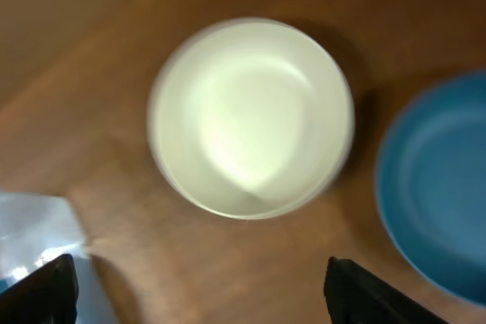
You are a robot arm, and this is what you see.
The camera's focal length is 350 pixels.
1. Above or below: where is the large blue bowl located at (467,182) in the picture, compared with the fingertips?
above
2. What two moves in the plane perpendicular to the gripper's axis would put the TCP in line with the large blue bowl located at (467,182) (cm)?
right by 24.5; down by 10.2
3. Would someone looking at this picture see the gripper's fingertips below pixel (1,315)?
no
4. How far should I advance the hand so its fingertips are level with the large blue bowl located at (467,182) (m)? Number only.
0.218
